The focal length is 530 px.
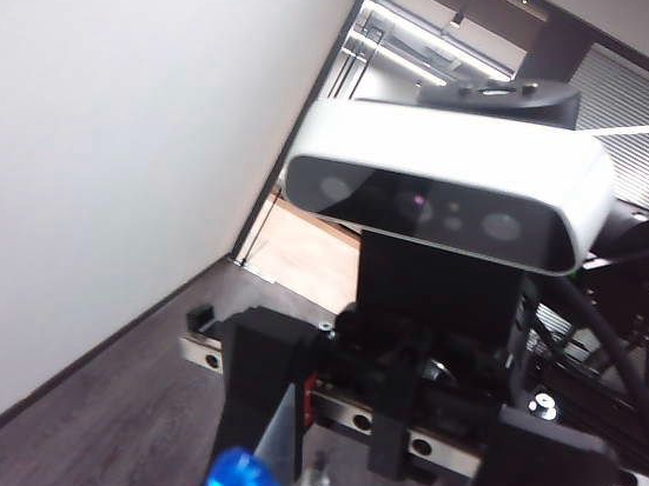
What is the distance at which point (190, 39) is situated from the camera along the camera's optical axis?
1.085 m

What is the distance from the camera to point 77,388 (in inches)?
58.78

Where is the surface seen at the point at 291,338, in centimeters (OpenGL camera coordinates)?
(-1.0, -2.8, -15.8)

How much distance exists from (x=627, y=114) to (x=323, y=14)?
4.718 feet

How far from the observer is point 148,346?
182.6cm

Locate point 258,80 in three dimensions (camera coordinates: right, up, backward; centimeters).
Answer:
(-18.1, 44.5, -148.3)

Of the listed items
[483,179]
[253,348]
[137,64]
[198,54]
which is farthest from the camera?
[198,54]

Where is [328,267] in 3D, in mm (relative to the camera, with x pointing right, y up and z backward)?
(19, -132, -2834)

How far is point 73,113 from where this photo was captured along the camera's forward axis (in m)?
0.901

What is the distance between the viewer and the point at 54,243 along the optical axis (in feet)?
3.458

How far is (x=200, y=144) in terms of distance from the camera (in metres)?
1.374

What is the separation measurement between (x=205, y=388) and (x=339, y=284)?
1.124 meters

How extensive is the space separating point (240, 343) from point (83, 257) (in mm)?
1125

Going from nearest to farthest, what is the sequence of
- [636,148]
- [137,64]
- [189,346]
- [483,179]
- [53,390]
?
[483,179] < [189,346] < [137,64] < [53,390] < [636,148]

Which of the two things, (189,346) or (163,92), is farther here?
(163,92)

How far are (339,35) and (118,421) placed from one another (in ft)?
4.657

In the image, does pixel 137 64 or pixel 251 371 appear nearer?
pixel 251 371

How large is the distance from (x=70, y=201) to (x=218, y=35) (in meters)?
0.471

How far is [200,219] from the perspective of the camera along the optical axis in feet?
5.428

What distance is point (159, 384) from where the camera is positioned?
66.05 inches

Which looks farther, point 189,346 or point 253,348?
point 189,346

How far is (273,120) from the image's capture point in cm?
175.5

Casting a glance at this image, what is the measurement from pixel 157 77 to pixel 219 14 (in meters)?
0.203
